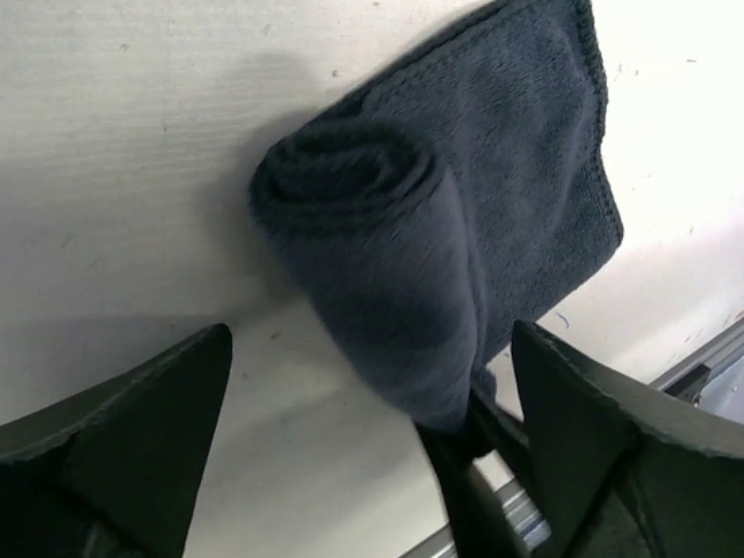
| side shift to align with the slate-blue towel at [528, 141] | Right by 5.3 cm. |
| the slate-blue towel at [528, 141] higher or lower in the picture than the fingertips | Higher. |
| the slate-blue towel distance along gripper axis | 6.7 cm. |
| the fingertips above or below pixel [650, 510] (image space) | Above. |
